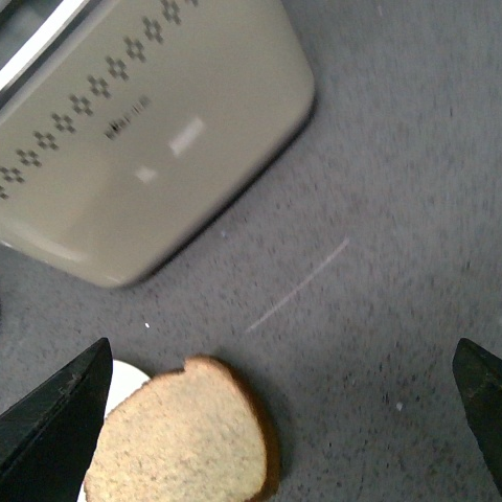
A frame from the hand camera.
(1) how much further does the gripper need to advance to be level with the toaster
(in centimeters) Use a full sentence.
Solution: Looking down the gripper's axis, the fingertips are behind the toaster by 15.1 centimetres.
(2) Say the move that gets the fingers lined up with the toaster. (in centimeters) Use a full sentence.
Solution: The planar move that aligns the end effector with the toaster is 9.5 centimetres to the left and 1.6 centimetres up.
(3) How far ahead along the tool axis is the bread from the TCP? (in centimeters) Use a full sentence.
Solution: Projected onto the approach axis, the distance from the fingertips to the bread comes to 8.0 centimetres.
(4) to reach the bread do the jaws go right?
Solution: No.
